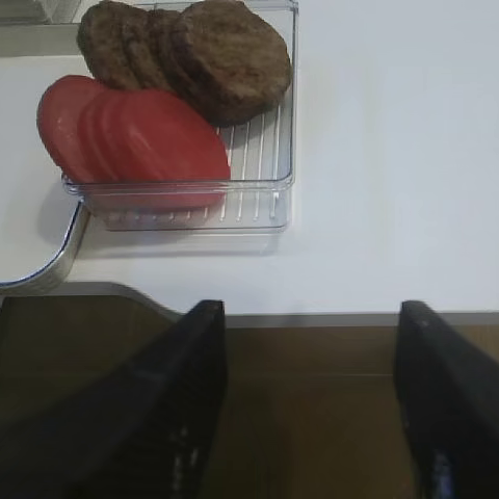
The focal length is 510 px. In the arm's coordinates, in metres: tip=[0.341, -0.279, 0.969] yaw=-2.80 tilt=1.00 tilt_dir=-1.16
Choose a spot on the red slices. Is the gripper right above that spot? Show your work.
Red slices: at (154, 140)
Going straight down, the gripper lands at: (338, 468)
Error right in the image: about -0.100 m
Error up in the image: about 0.166 m
Image right, in the arm's axes = (cos(yaw), sin(yaw)) = (cos(-2.80), sin(-2.80)) = (-0.942, -0.335)
Image up, in the arm's axes = (-sin(yaw), cos(yaw)) = (0.335, -0.942)
Move = error right * image right + error up * image up = -0.100 * (-0.942, -0.335) + 0.166 * (0.335, -0.942) = (0.150, -0.123) m
Target = tip + move = (0.341, -0.279) + (0.150, -0.123) = (0.491, -0.402) m
Length of the move = sqrt(0.150^2 + (-0.123)^2) = 0.194 m
Lined up (within 0.02 m)? 0.194 >= 0.02, so no
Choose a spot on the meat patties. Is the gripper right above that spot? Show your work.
Meat patties: at (233, 61)
Going straight down, the gripper lands at: (338, 468)
Error right in the image: about -0.065 m
Error up in the image: about 0.254 m
Image right, in the arm's axes = (cos(yaw), sin(yaw)) = (cos(-2.80), sin(-2.80)) = (-0.942, -0.335)
Image up, in the arm's axes = (-sin(yaw), cos(yaw)) = (0.335, -0.942)
Move = error right * image right + error up * image up = -0.065 * (-0.942, -0.335) + 0.254 * (0.335, -0.942) = (0.146, -0.217) m
Target = tip + move = (0.341, -0.279) + (0.146, -0.217) = (0.487, -0.496) m
Length of the move = sqrt(0.146^2 + (-0.217)^2) = 0.262 m
Lined up (within 0.02 m)? 0.262 >= 0.02, so no
